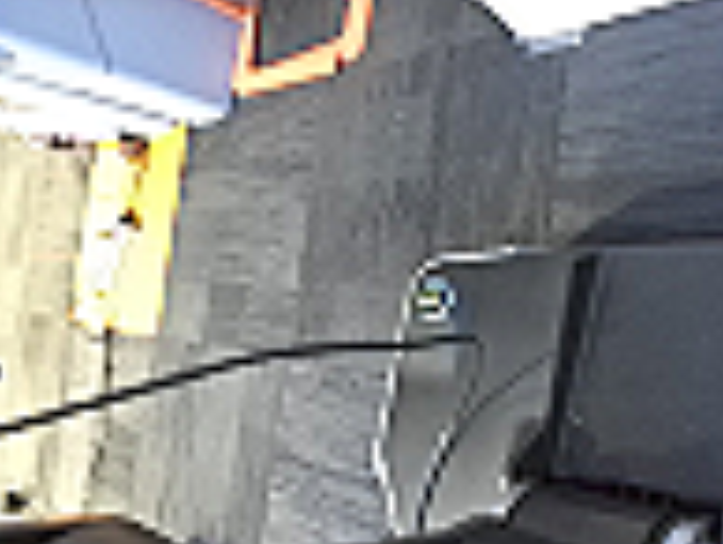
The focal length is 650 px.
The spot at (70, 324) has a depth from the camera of 226 cm.
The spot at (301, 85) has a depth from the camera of 154 cm.
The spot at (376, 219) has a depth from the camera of 129 cm.
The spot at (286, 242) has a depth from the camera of 149 cm.
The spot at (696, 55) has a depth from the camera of 89 cm.
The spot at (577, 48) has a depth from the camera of 103 cm.
